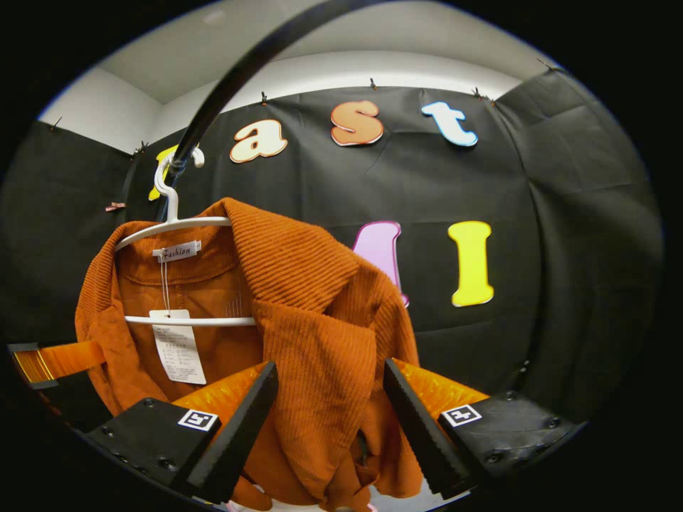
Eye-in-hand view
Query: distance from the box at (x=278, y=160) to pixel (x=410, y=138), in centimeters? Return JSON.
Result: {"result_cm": null}
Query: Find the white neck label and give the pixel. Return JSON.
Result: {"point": [177, 251]}
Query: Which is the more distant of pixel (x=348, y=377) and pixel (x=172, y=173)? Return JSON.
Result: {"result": "pixel (x=172, y=173)"}
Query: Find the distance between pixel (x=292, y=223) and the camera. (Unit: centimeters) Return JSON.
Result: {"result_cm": 16.3}
